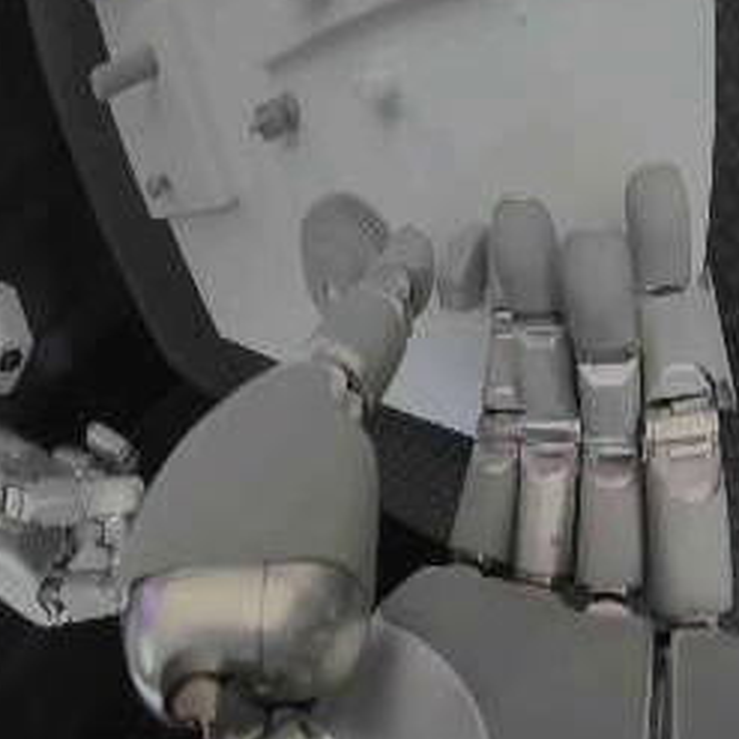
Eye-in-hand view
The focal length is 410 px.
Question: In this photo, does pixel 399,216 lie less than 10 in from the point the shot was taken from? True or false?
Answer: True

Question: depth of pixel 204,64
Answer in a sentence.
Answer: The estimated depth of pixel 204,64 from the camera is 7.3 in.

Question: What's the extra depth of pixel 192,249 beyond pixel 163,157? Answer in a sentence.
Answer: From the viewpoint, pixel 192,249 is farther than pixel 163,157 by approximately 3.4 in.

Question: Is pixel 420,351 located more distant from the camera compared to pixel 537,43? True or false?
Answer: True

Question: Give me the depth of pixel 414,351. Answer in a sentence.
Answer: The camera is separated from pixel 414,351 by 8.1 in.

